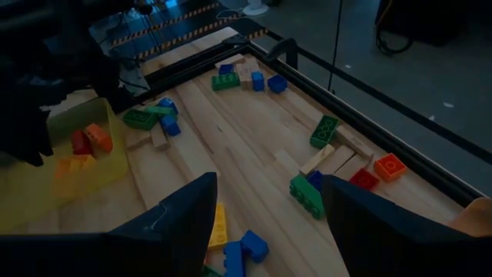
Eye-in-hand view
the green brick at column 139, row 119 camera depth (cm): 52
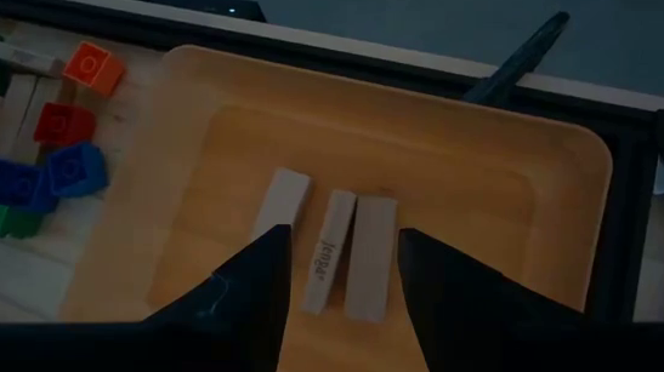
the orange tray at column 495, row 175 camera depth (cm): 26
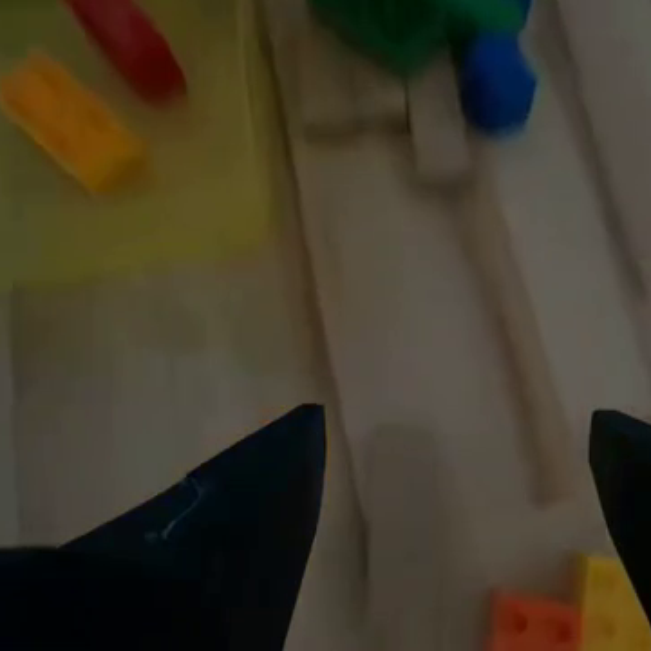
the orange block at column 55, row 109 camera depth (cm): 27
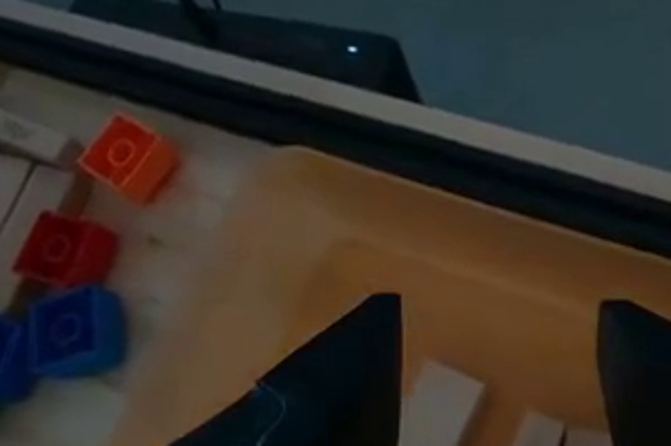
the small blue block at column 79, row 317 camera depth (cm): 31
